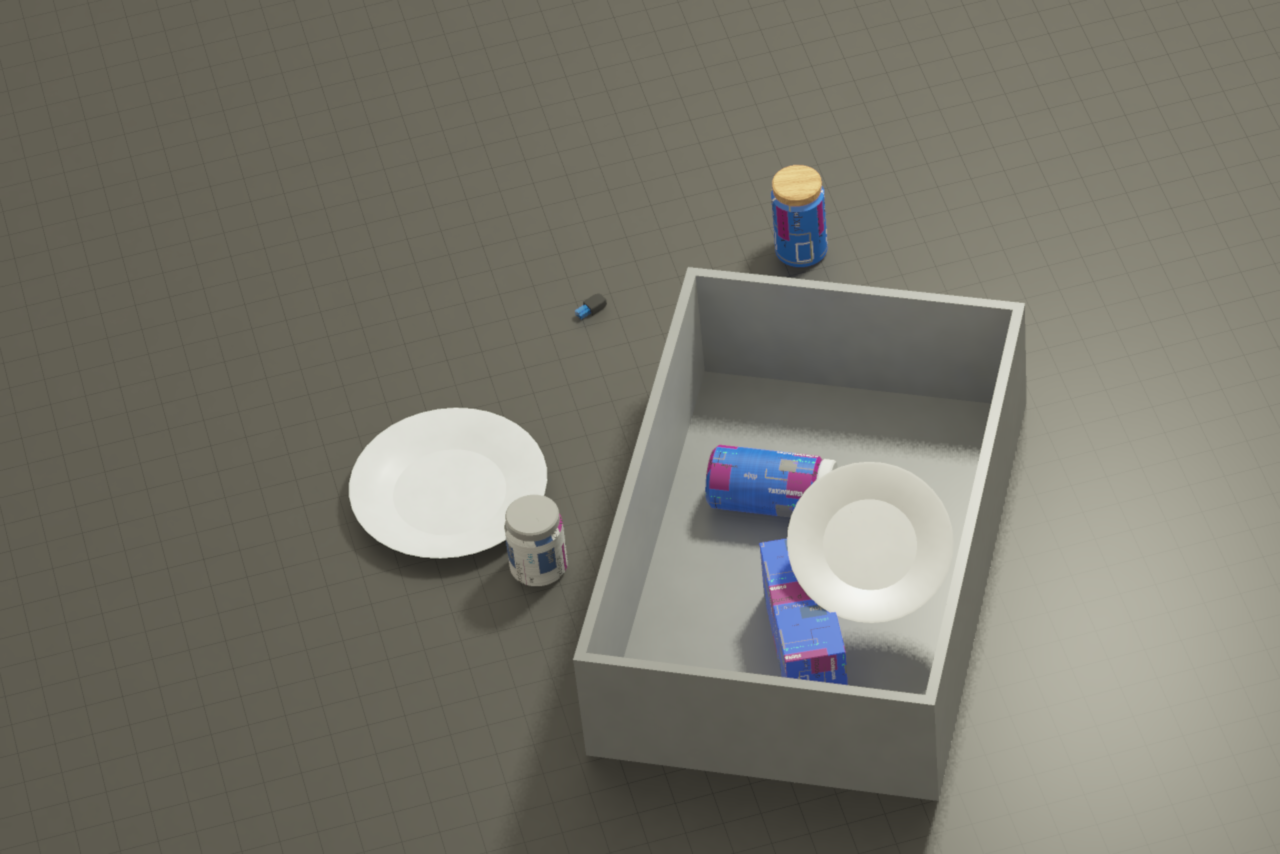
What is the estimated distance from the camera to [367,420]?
18.166 ft

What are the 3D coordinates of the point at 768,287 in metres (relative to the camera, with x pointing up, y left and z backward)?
(0.163, -0.150, -5.409)

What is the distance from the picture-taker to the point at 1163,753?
5114mm

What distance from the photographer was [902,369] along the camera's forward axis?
5465 millimetres

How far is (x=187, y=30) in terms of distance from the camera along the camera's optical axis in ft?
19.755

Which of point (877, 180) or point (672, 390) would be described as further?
point (877, 180)

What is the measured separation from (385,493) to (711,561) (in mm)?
404

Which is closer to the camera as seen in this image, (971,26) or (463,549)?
(463,549)

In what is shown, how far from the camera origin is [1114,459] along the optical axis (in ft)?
17.738

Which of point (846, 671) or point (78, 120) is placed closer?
point (846, 671)

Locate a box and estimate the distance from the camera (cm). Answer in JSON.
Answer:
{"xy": [800, 623], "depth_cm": 515.2}

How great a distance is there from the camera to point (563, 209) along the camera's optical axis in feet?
18.865

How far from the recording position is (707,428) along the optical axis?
5.483 m

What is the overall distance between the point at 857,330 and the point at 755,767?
59.5 cm

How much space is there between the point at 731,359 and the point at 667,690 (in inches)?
23.65

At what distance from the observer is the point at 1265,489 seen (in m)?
5.358

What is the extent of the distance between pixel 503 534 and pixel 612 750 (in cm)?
34.7

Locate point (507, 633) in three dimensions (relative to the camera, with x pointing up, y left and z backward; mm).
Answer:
(-237, 152, -5299)
